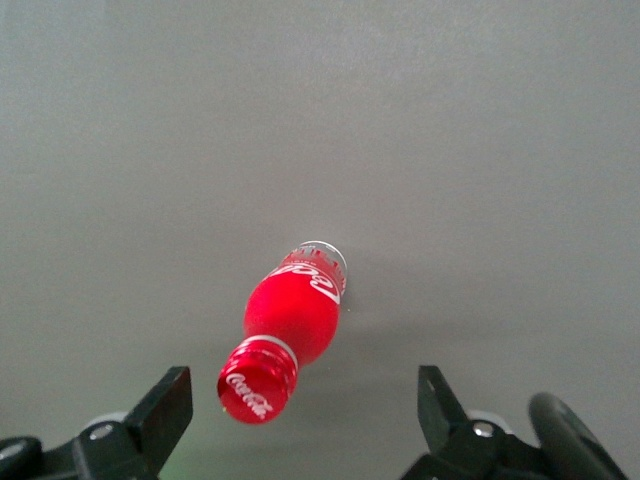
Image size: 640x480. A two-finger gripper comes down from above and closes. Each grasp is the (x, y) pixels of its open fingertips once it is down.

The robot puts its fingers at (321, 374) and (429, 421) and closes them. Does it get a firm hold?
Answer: No

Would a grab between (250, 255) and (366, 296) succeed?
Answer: No

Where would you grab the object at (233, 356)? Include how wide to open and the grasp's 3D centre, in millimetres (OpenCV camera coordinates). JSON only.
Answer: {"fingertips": [[219, 326], [324, 377]], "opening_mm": 47, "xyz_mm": [-21, 44, 154]}

